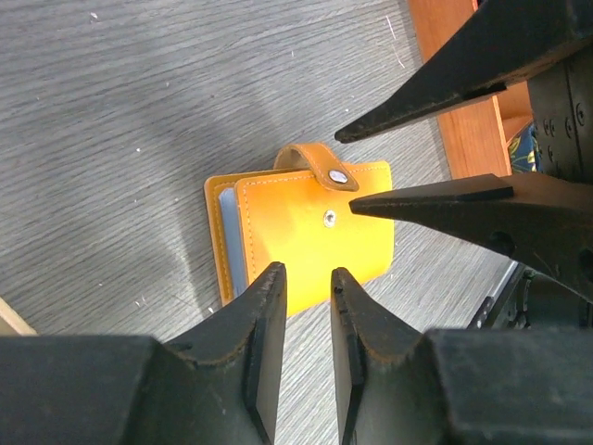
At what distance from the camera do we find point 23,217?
141 mm

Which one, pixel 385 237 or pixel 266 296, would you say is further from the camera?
pixel 385 237

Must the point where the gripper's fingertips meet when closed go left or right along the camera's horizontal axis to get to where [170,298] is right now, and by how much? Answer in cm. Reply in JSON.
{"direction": "left", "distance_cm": 5.8}

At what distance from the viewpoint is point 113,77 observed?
16.2 centimetres

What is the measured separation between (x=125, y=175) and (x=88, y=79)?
0.038 metres

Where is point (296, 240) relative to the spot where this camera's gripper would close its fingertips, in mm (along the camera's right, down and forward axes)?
(-4, -10, 38)

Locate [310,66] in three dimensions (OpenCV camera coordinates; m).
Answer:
(0.009, -0.091, 0.234)

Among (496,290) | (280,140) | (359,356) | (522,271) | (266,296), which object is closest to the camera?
(359,356)

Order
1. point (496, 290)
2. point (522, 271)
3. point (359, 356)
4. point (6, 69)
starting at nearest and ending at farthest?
point (359, 356) → point (6, 69) → point (496, 290) → point (522, 271)

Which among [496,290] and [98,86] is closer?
[98,86]

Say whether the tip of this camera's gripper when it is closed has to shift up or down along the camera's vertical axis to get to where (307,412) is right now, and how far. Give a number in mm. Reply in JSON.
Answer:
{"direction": "down", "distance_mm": 90}

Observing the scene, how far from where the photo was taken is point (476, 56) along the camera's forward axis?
0.335 feet

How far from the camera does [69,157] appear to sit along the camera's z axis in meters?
0.151

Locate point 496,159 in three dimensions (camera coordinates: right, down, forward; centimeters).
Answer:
(15.9, -5.0, 31.0)

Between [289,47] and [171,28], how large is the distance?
0.069 m

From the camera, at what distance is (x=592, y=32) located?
71 millimetres

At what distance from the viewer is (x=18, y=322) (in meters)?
0.104

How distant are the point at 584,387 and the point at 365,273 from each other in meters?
0.193

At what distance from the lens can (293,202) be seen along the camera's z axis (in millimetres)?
184

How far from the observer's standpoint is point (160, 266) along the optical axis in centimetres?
17.3

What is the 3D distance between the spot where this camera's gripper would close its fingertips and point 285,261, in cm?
3.7

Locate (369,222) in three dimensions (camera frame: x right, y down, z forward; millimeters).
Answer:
(39, 0, 215)

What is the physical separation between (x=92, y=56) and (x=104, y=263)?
8.0 centimetres

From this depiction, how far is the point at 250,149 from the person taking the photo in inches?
8.08

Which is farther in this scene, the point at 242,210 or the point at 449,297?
the point at 449,297

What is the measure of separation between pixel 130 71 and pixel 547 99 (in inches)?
6.22

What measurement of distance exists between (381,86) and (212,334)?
24.2cm
